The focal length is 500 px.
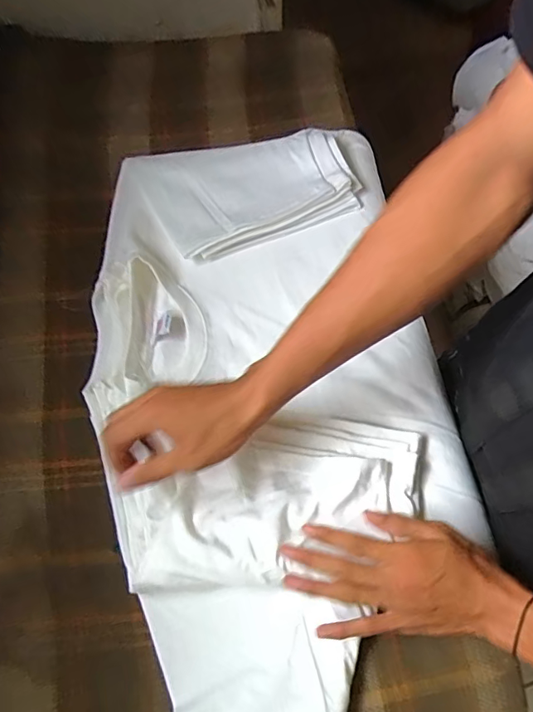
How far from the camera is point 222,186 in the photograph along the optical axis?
706mm

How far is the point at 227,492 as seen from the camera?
1.608 feet

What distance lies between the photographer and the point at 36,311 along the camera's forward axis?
0.665 meters

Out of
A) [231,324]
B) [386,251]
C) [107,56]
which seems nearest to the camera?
[386,251]

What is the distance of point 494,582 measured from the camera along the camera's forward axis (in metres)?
0.384

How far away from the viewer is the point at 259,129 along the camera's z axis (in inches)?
31.15

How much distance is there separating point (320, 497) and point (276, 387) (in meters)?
0.137

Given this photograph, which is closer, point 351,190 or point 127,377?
point 127,377

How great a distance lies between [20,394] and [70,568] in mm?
219

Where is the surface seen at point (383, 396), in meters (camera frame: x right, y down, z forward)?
(0.132, 0.046, 0.549)

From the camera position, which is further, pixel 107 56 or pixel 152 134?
pixel 107 56

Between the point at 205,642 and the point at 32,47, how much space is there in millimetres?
914

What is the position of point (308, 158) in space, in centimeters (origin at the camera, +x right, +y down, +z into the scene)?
(6.0, -27.1, 71.5)

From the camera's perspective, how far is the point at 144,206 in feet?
2.282

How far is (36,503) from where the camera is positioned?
525 mm

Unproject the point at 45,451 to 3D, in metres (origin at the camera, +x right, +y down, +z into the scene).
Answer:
(-0.243, 0.107, 0.557)

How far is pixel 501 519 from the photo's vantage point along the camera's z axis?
43.7 cm

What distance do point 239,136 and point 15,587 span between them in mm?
682

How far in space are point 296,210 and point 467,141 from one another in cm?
34.0

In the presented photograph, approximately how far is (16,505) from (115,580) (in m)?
0.134

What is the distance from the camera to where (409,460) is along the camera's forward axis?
0.496m

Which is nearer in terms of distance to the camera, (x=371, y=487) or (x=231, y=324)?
(x=371, y=487)

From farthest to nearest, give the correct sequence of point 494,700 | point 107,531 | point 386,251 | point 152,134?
1. point 152,134
2. point 107,531
3. point 494,700
4. point 386,251
